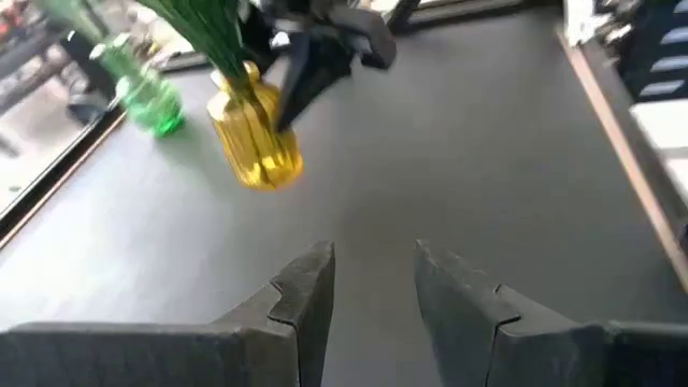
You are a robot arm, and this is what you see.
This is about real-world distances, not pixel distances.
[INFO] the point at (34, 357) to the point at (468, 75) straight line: 48 cm
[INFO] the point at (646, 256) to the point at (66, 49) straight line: 419 cm
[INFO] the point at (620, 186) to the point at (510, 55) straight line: 24 cm
